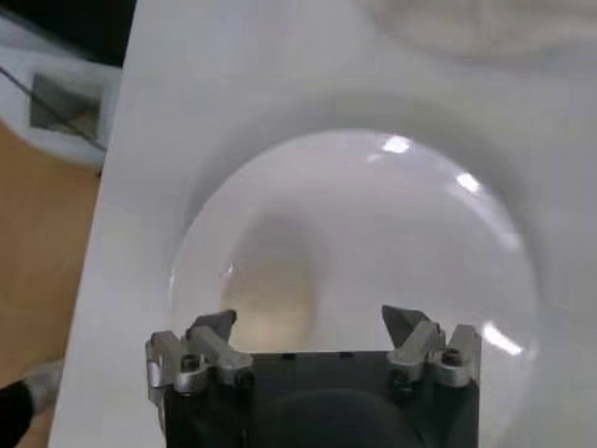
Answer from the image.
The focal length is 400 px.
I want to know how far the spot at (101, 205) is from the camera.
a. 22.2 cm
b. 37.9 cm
b
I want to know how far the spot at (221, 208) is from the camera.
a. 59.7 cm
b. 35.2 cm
b
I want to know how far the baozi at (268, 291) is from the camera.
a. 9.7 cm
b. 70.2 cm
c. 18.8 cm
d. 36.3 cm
d
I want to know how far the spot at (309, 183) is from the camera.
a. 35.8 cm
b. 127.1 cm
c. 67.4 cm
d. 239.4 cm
a
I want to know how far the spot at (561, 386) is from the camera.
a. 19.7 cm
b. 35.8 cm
b
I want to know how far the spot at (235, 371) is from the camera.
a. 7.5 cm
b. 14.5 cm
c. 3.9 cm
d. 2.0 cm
b
